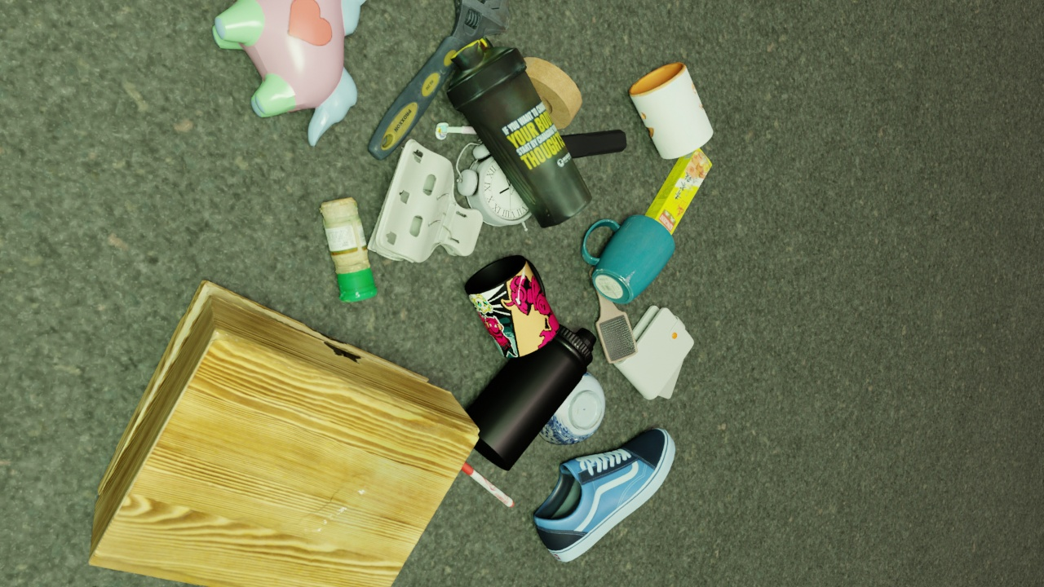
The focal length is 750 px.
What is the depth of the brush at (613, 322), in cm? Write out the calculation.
Edge pixels: (597, 290), (618, 362)
Actual size across the line of sight ~ 10.3 cm
Size in the image = sqrt((618 - 597)**2 + (362 - 290)**2) = 75 px
Depth = focal length * actual size / size in the image = 750 * 10.3 / 75 = 103.0 cm
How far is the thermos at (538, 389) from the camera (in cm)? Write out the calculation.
Edge pixels: (583, 328), (482, 455)
Actual size across the line of sight ~ 20.4 cm
Size in the image = sqrt((583 - 482)**2 + (455 - 328)**2) = 162 px
Depth = focal length * actual size / size in the image = 750 * 20.4 / 162 = 94.4 cm
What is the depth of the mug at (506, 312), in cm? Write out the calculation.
Edge pixels: (490, 263), (538, 349)
Actual size across the line of sight ~ 12.3 cm
Size in the image = sqrt((538 - 490)**2 + (349 - 263)**2) = 98 px
Depth = focal length * actual size / size in the image = 750 * 12.3 / 98 = 94.1 cm
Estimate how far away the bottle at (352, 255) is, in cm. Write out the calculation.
Edge pixels: (336, 199), (360, 301)
Actual size across the line of sight ~ 11.4 cm
Size in the image = sqrt((360 - 336)**2 + (301 - 199)**2) = 105 px
Depth = focal length * actual size / size in the image = 750 * 11.4 / 105 = 81.4 cm
